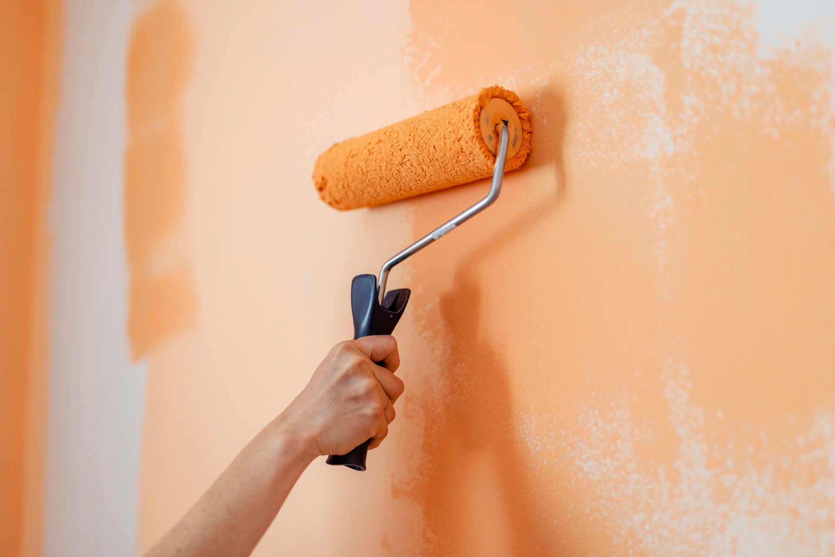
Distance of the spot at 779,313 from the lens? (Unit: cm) About 46.0 centimeters
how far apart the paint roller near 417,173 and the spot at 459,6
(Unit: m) About 0.154 meters
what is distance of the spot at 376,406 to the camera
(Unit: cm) About 53.4 centimeters
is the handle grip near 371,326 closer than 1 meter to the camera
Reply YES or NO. YES
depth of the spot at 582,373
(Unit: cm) About 52.3 centimeters
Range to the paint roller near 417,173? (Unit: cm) About 56.7 centimeters
